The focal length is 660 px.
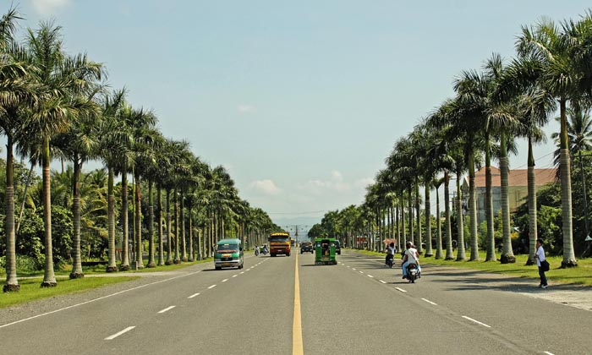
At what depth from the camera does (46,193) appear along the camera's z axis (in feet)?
107

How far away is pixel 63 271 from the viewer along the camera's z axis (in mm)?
56562

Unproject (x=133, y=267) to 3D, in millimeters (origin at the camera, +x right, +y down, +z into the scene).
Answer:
(-13396, 7411, 54469)

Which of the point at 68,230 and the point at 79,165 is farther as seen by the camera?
the point at 68,230

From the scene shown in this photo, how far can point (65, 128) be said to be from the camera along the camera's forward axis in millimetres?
32031

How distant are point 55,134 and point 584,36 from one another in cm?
2484

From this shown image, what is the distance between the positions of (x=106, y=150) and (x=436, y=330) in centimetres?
3510

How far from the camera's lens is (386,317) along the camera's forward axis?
1589 centimetres

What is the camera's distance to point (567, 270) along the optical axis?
107ft

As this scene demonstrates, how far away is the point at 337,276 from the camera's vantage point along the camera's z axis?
35031 mm

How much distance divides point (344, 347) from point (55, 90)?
24975 mm

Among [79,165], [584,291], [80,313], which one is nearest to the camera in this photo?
[80,313]

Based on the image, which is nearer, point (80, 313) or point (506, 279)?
point (80, 313)

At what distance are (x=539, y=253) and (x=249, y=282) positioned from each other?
43.3 ft

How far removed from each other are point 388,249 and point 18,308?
29962 mm

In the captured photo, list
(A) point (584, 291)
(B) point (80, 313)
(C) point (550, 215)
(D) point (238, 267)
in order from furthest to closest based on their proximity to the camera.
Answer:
(C) point (550, 215), (D) point (238, 267), (A) point (584, 291), (B) point (80, 313)

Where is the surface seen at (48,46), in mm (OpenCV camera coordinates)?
(-12460, -6624, 33344)

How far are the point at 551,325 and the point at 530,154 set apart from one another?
2812 centimetres

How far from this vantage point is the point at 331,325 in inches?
567

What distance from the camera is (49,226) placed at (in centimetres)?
3291

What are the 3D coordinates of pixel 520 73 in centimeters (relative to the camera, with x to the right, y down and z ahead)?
(1147, -529, 3381)

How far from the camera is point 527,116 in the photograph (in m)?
37.1

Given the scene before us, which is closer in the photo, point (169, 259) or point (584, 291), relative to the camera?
point (584, 291)
